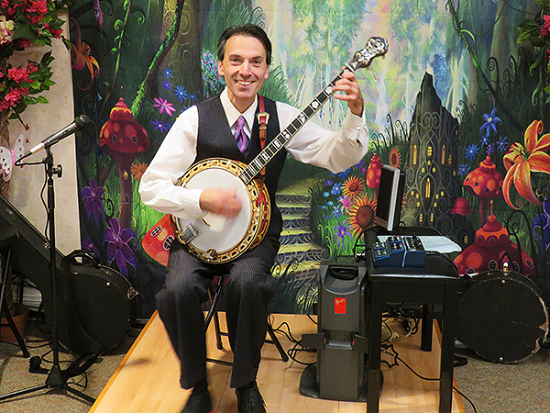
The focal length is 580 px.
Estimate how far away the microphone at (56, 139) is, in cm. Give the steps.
Opposite edges: (17, 162), (86, 116)
Physical size across the view ≈ 35.5 cm
Size in pixels = √((86 - 17)² + (162 - 116)²) = 83 px
Depth = focal length · physical size / size in pixels = 580 · 35.5 / 83 = 248.1 cm
